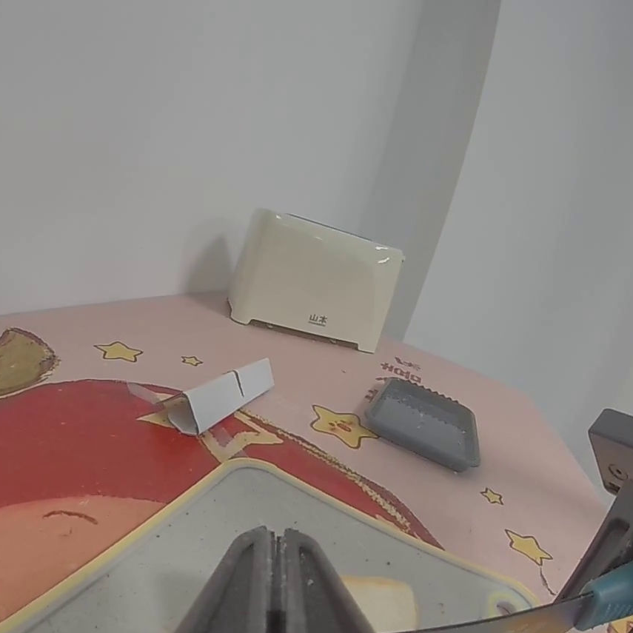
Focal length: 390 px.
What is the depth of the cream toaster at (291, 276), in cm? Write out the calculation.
Actual span ~ 22.5 cm
Edge pixels: (239, 261), (388, 304)
Span in the image = sqrt((388 - 239)**2 + (304 - 261)**2) = 155 px
Depth = focal length * actual span / span in the image = 390 * 22.5 / 155 = 56.6 cm
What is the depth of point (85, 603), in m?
0.11
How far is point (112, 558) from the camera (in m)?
0.14
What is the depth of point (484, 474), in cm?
29.3
